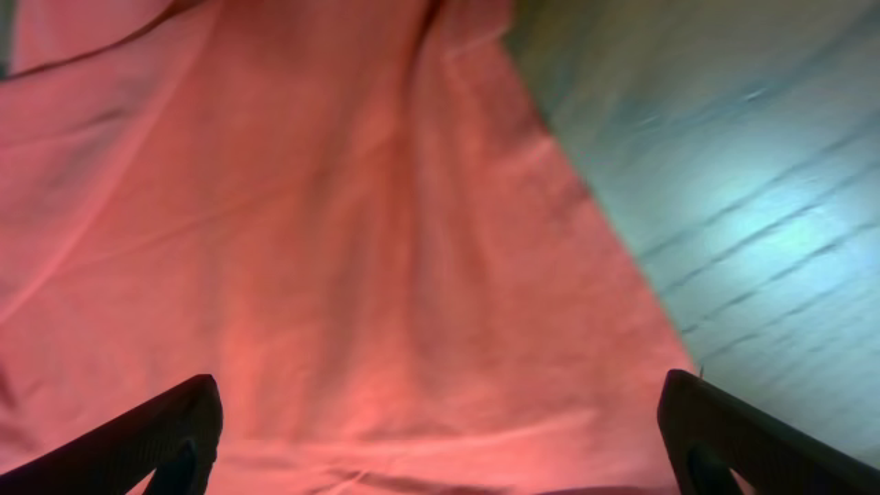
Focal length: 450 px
horizontal and vertical fingertip correction for the red cloth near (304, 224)	left by 56 millimetres, up by 1 millimetre
the red cloth forward separation from the gripper tips along the gripper's pointing direction	102 millimetres
